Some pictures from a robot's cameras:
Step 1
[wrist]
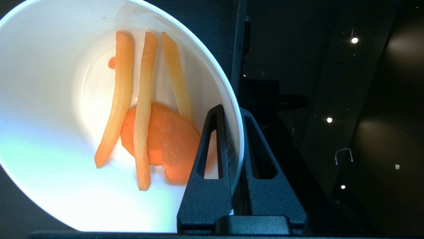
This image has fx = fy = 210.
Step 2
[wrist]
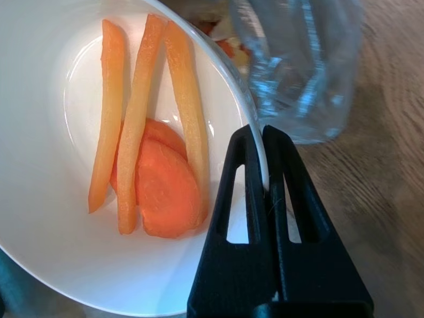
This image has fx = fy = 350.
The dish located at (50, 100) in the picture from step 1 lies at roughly 15.6 centimetres from the camera.
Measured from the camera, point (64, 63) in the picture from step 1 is 16.2 centimetres away.
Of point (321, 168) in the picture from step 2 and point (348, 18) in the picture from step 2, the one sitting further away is point (321, 168) in the picture from step 2.
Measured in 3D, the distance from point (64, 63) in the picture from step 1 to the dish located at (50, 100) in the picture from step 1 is 3.0 centimetres.
